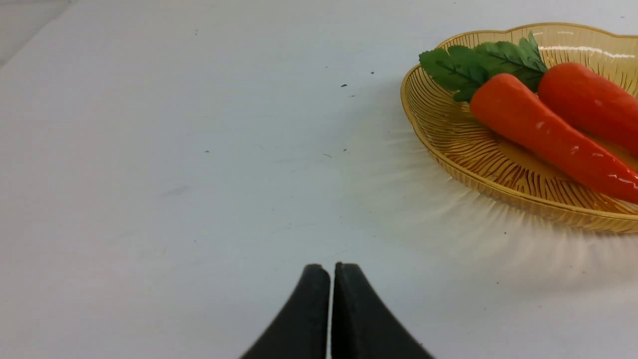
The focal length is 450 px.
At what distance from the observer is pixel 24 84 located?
19.19 inches

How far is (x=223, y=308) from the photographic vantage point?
0.260 metres

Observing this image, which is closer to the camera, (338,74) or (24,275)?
(24,275)

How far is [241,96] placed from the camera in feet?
1.436

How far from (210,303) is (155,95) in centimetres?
26.6

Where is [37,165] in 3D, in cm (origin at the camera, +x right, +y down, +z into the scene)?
(-23.6, -1.6, 37.6)

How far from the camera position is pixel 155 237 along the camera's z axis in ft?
1.003

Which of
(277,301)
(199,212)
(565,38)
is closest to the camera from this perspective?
(277,301)

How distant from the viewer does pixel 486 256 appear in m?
0.276

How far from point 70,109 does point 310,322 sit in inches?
17.34

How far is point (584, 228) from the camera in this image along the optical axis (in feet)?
0.940

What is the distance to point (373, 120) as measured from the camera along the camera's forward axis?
392mm

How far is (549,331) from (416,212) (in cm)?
10.6

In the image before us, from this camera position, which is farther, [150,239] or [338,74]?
[338,74]

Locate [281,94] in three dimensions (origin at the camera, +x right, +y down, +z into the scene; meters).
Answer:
(-0.038, -0.087, 0.434)

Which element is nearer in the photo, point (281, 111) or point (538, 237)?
point (538, 237)

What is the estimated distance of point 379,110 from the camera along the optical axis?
1.324 feet

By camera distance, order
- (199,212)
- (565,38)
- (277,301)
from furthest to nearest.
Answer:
(565,38)
(199,212)
(277,301)

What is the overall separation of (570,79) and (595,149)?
0.255 feet

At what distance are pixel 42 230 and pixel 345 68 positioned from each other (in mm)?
307

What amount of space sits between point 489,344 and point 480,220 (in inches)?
3.52

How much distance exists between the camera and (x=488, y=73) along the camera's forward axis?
35.7 centimetres

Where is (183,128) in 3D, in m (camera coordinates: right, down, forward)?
(-0.123, -0.051, 0.403)
